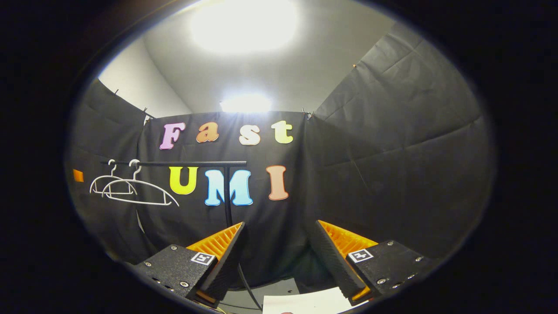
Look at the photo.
What's the z-distance of the rail seen at (174, 164) from the camera? I need it in centimeters. Number only. -> 36.2
How far is the surface at (249, 179) from where the picture was taken? I need it in centimeters. Number only. -> 106.3
If you measured from the camera, would the surface at (245, 123) or the surface at (176, 237) be closer? -> surface at (176, 237)
Under 200 centimeters from the camera, the surface at (215, 128)? -> yep
How far is the surface at (359, 125) from where the picture was taken? I need it in centimeters. Number only. -> 57.6
Say the depth of the surface at (316, 159). I need it in centimeters. Number only. -> 105.7
The surface at (217, 148) is how far from the camera? I need it in centimeters. Number only. -> 113.2
